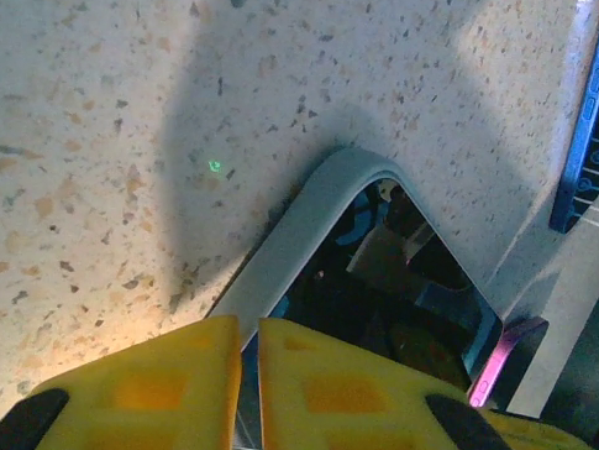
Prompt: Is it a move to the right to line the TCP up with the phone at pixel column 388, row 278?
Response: yes

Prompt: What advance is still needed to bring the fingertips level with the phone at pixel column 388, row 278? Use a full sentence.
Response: Counting only the direction the gripper points, the phone at pixel column 388, row 278 is ahead of the jaw tips by 0.028 metres.

